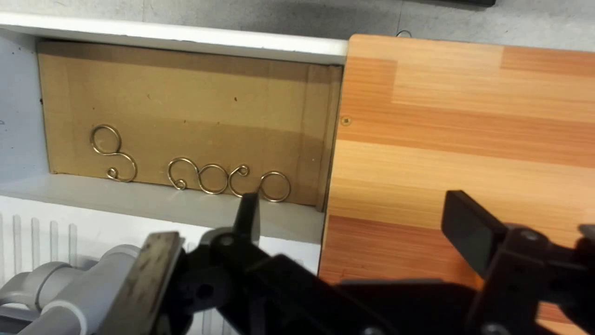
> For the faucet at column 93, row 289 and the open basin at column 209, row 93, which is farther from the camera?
The open basin is the farther one.
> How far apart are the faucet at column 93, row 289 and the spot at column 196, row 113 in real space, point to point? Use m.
That's roughly 0.203 meters.
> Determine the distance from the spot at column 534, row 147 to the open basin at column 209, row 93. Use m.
roughly 0.305 meters
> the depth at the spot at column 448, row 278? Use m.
About 0.275 meters from the camera.
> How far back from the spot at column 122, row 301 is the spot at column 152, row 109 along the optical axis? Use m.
It's 0.300 meters farther away.
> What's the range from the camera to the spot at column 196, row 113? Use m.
Maybe 0.380 meters.
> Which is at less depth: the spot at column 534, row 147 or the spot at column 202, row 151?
That would be the spot at column 534, row 147.
